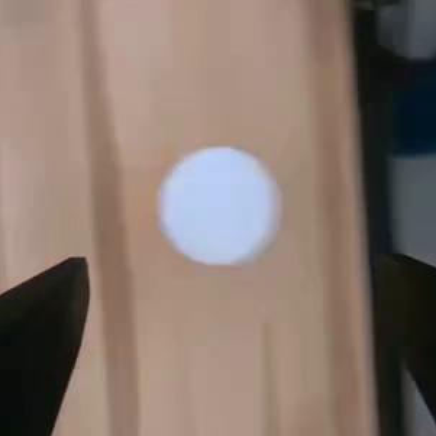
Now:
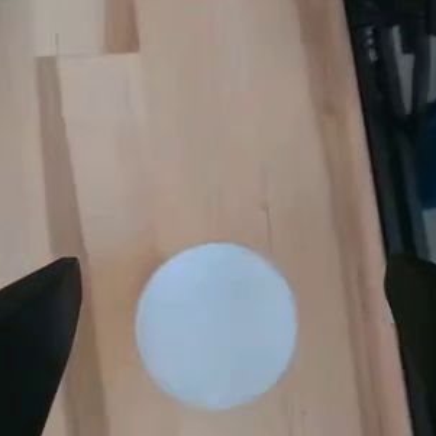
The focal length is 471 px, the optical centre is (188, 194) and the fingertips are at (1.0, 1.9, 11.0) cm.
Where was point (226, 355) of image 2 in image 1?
[225, 225]
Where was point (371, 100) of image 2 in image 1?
[364, 44]
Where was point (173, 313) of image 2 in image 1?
[189, 194]
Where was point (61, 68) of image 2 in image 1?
[100, 7]
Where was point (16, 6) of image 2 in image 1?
out of view
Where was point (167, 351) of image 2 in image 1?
[182, 221]
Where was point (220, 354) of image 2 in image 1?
[221, 224]
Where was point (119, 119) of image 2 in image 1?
[147, 52]
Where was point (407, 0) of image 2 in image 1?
out of view
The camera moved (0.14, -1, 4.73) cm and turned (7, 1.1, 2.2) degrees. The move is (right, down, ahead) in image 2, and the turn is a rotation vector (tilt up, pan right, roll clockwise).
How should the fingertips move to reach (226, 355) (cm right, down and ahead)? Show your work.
In image 1: (225, 225)
Lens distortion: small
Corrected for the turn = (225, 225) rotated by (-7, -1.1, -2.2) degrees = (219, 282)
Parallax in y = 282 - 355 = -73 px
Pixels from centre = 282 - 194 = 88 px
Depth = (focal length * move down - pixels from centre * move ahead) / parallax = (471 * (-1) - 88 * 4.73) / (-73) = (-471 - 416.24) / (-73) = -887.24 / (-73) = 12.2 cm
Right of the camera = (x - centre x) * depth / focal length = (226 - 188) * 12.2 / 471 = 1.0 cm
Down from the camera = (y - centre y) * depth / focal length = (355 - 194) * 12.2 / 471 = 4.2 cm
Offset = (right, down, depth) - fingertips = (1.0, 4.2, 12.2) - (1.0, 1.9, 11.0) = (0.0, 2.3, 1.2) cm
Between the fingers? no
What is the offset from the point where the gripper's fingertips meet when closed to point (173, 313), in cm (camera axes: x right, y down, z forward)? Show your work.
In image 1: (189, 194)
Lens distortion: small
Corrected for the turn = (189, 194) rotated by (-7, -1.1, -2.2) degrees = (181, 252)
Parallax in y = 252 - 313 = -61 px
Pixels from centre = 252 - 194 = 58 px
Depth = (focal length * move down - pixels from centre * move ahead) / parallax = (471 * (-1) - 58 * 4.73) / (-61) = (-471 - 274.34) / (-61) = -745.34 / (-61) = 12.2 cm
Right of the camera = (x - centre x) * depth / focal length = (173 - 188) * 12.2 / 471 = -0.4 cm
Down from the camera = (y - centre y) * depth / focal length = (313 - 194) * 12.2 / 471 = 3.1 cm
Offset = (right, down, depth) - fingertips = (-0.4, 3.1, 12.2) - (1.0, 1.9, 11.0) = (-1.4, 1.2, 1.2) cm
Between the fingers? maybe
